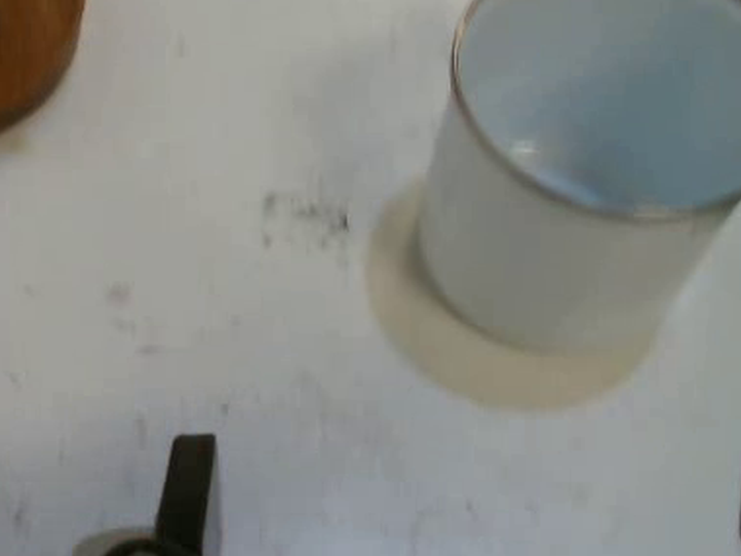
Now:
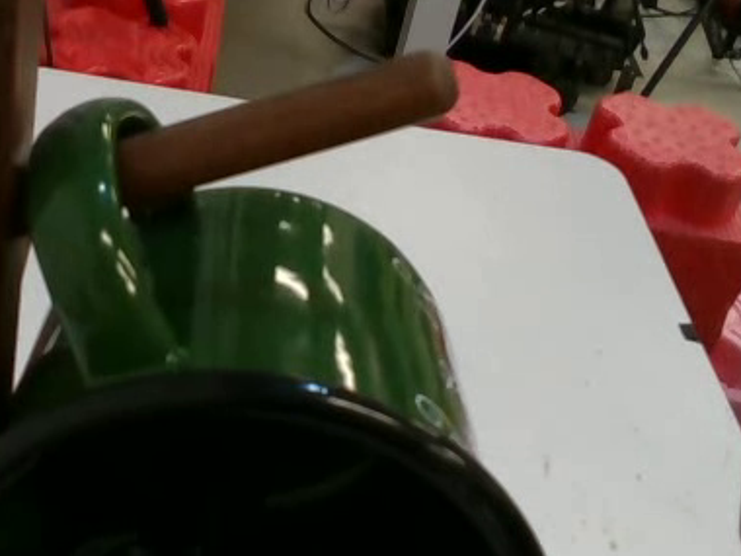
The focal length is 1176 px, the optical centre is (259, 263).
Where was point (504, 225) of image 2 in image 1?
out of view
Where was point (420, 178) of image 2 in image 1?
out of view
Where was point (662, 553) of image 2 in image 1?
out of view
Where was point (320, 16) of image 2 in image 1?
out of view
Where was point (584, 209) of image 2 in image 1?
out of view
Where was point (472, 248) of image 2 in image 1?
out of view
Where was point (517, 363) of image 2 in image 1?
out of view
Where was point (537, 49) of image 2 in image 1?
out of view
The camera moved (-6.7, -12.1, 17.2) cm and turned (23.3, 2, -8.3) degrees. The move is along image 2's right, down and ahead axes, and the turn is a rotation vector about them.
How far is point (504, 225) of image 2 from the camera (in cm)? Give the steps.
Match in image 1: out of view, so can't triangulate
Depth by eye ≈ 72.2 cm
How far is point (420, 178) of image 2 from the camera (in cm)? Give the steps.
Match in image 1: out of view, so can't triangulate
Depth by eye ≈ 75.3 cm
